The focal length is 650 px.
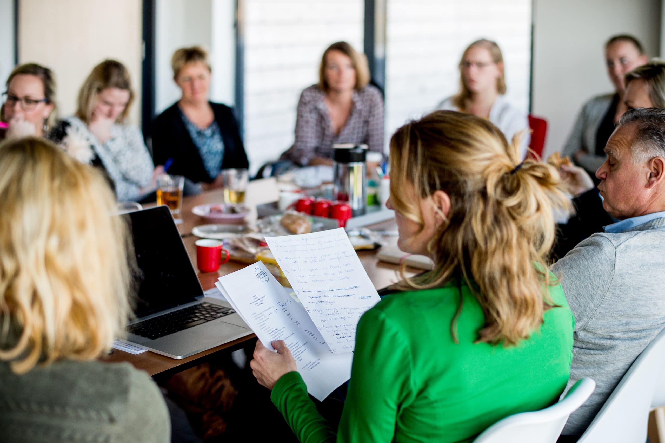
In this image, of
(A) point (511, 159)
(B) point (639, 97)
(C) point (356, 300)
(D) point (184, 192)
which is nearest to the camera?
(A) point (511, 159)

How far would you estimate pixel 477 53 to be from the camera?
365cm

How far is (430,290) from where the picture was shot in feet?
3.35

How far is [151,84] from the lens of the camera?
5125 millimetres

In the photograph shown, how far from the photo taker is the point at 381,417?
38.6 inches

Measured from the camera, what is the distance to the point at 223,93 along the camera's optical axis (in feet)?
18.5

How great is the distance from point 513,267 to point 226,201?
1.81m

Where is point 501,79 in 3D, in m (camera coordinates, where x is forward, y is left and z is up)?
(3.83, -1.00, 0.84)

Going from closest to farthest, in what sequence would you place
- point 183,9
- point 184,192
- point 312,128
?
1. point 184,192
2. point 312,128
3. point 183,9

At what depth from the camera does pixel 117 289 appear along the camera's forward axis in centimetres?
87

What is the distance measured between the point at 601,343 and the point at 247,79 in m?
4.78

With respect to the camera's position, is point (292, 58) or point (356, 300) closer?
point (356, 300)

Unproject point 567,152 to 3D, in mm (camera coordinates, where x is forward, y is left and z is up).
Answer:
(4125, -1501, 439)

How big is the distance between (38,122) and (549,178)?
2.53 meters

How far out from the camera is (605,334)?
4.60 ft

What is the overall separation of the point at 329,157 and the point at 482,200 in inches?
119

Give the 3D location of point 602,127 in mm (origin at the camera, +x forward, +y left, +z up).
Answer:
(3859, -1613, 560)

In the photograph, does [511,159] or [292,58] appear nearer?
[511,159]

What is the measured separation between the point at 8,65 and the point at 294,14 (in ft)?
7.91

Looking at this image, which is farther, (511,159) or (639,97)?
(639,97)

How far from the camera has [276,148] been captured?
6020 mm

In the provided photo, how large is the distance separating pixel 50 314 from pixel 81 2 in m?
4.46

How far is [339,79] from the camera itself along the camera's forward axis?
4.03 meters
